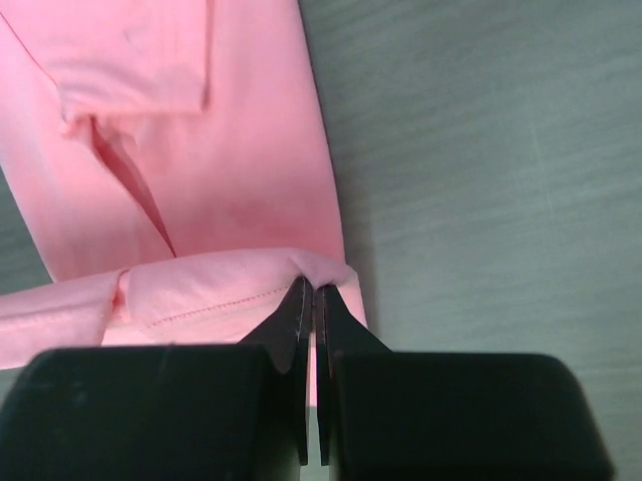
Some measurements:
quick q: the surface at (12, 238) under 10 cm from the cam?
No

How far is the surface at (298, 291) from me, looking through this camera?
Approx. 12.5 cm

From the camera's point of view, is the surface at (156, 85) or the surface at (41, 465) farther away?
The surface at (156, 85)

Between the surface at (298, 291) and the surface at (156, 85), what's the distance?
Approx. 15.3 cm

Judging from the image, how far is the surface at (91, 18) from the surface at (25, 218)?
Approx. 14.1 cm

